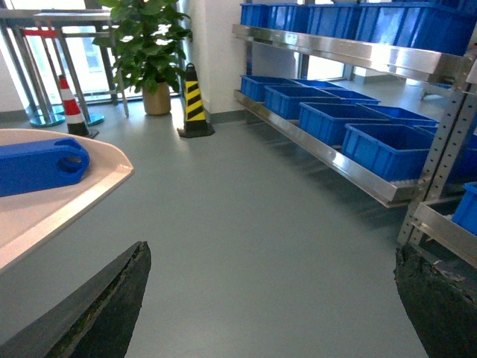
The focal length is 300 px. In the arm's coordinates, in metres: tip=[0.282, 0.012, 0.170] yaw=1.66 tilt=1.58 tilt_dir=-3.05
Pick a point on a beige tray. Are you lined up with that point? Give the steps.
Beige tray: at (33, 216)
Where the gripper would land if it went straight down: below the picture
Gap right in the picture ≈ -0.199 m
Gap up in the picture ≈ 0.134 m
Picture right, in the arm's axes = (cos(yaw), sin(yaw)) = (cos(1.66), sin(1.66)) = (-0.089, 0.996)
Picture up, in the arm's axes = (-sin(yaw), cos(yaw)) = (-0.996, -0.089)
Move = gap right × picture right + gap up × picture up = -0.199 × (-0.089, 0.996) + 0.134 × (-0.996, -0.089) = (-0.116, -0.210) m
Goal = tip + move = (0.282, 0.012) + (-0.116, -0.210) = (0.166, -0.198) m
Distance to move = √((-0.116)² + (-0.210)²) = 0.240 m
Lined up (within 0.02 m)? 0.240 ≥ 0.02, so no
